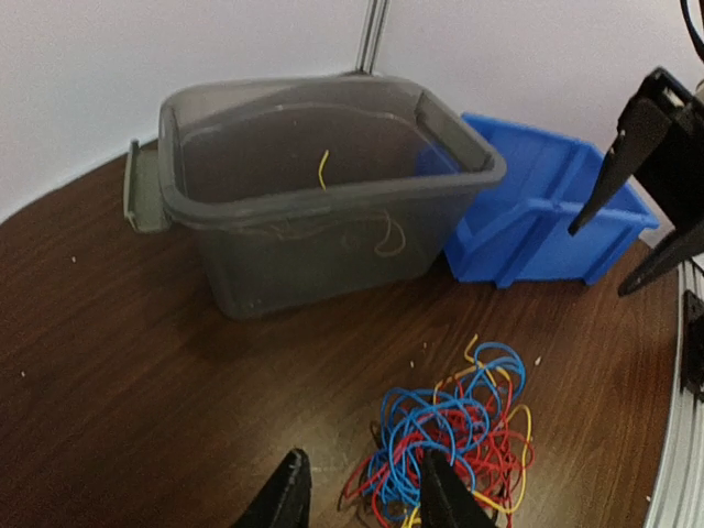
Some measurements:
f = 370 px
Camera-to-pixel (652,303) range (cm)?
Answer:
39.8 centimeters
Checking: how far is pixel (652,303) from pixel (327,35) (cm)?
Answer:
69.3 centimeters
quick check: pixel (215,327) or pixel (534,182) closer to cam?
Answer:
Pixel (215,327)
